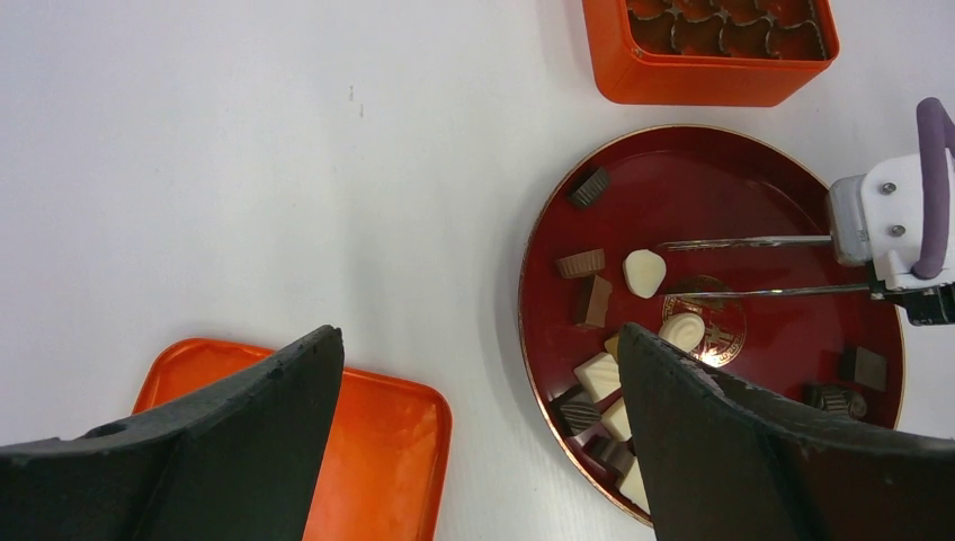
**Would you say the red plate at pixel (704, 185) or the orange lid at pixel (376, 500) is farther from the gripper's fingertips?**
red plate

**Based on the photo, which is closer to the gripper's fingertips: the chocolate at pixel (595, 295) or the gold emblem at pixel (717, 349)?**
chocolate

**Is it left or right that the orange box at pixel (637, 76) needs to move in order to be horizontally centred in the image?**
left

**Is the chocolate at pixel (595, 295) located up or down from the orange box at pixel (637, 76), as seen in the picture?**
down

